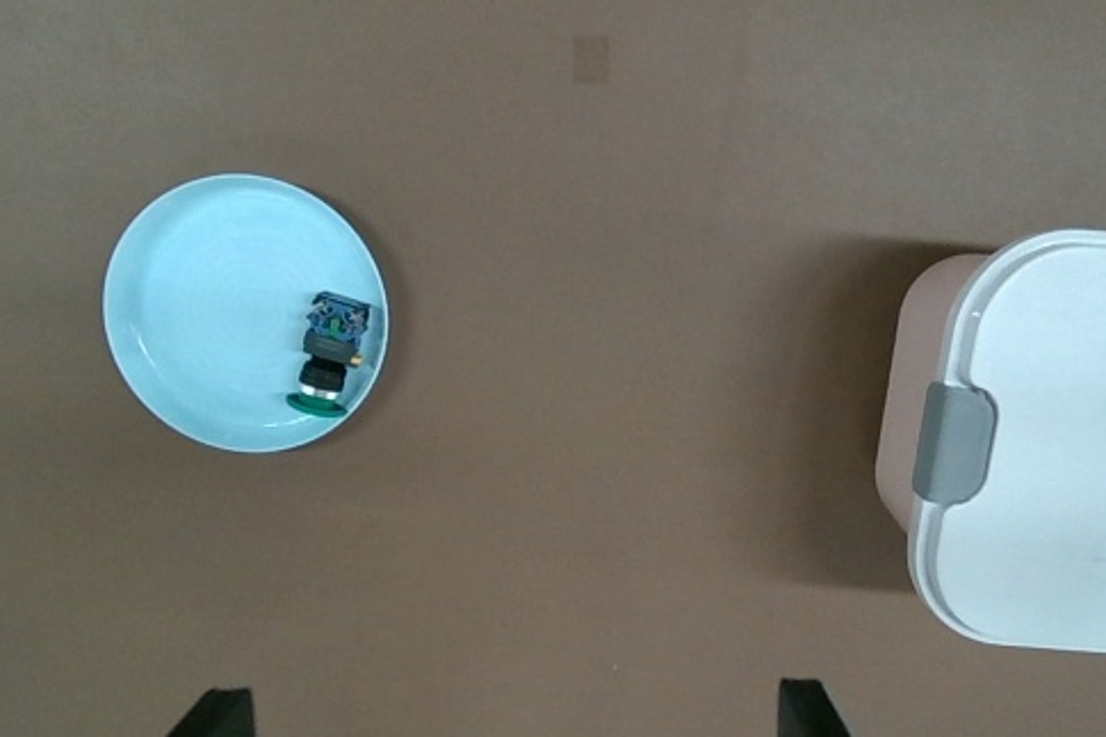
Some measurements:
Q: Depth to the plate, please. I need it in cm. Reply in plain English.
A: The depth is 59.5 cm.
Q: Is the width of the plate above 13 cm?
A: yes
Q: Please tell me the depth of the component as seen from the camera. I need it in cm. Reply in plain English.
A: I'd say 57.9 cm.
